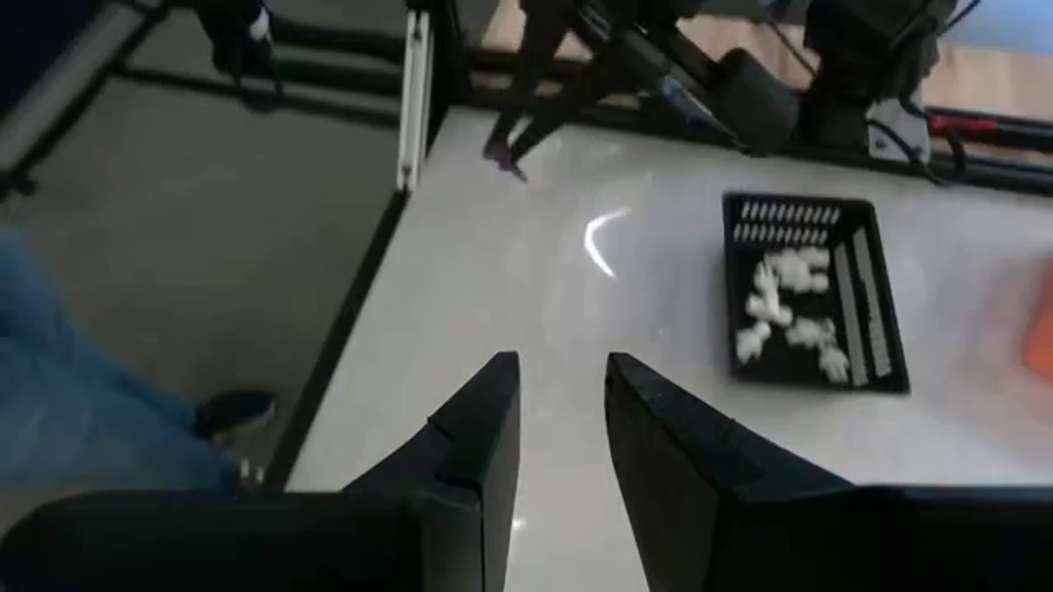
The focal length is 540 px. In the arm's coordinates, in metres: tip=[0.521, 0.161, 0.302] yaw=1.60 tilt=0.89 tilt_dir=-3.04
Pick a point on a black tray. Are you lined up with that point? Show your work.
Black tray: pixel (774, 222)
Going straight down, the gripper lands at: (576, 543)
Error right in the picture ≈ 0.172 m
Error up in the picture ≈ 0.232 m
Picture right, in the arm's axes = (cos(yaw), sin(yaw)) = (cos(1.60), sin(1.60)) = (-0.029, 1.000)
Picture up, in the arm's axes = (-sin(yaw), cos(yaw)) = (-1.000, -0.029)
Move = error right · picture right + error up · picture up = 0.172 · (-0.029, 1.000) + 0.232 · (-1.000, -0.029) = (-0.237, 0.165) m
Target = tip + move = (0.521, 0.161) + (-0.237, 0.165) = (0.284, 0.326) m
Distance to move = √((-0.237)² + 0.165²) = 0.289 m
Lined up (within 0.02 m)? 0.289 ≥ 0.02, so no
